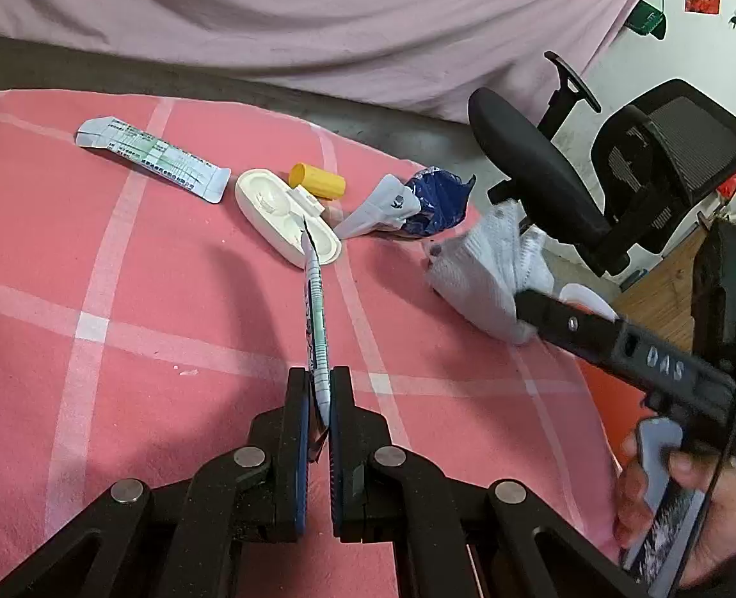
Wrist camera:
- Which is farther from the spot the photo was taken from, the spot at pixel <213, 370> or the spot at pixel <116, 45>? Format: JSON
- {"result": "spot at pixel <116, 45>"}
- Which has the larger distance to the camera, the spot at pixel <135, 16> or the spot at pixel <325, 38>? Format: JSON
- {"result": "spot at pixel <325, 38>"}
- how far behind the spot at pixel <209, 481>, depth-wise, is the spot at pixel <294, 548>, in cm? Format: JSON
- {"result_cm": 2.6}
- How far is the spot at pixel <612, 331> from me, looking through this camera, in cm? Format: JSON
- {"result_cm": 15.8}
